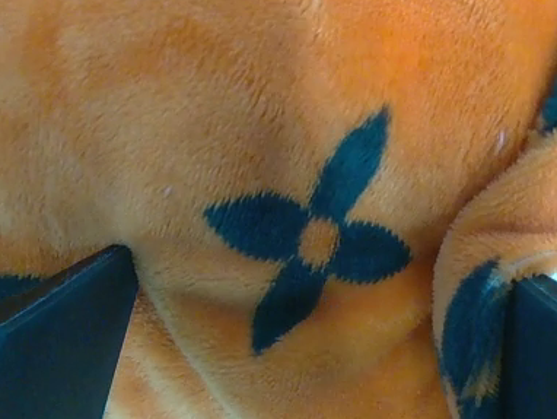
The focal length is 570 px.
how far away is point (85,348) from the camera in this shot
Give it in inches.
4.9 in
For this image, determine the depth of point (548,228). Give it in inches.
4.7 in
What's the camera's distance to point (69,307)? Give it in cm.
11.7 cm
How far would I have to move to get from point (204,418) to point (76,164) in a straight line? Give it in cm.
7.7 cm
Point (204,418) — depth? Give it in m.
0.162 m
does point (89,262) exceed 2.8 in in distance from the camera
yes
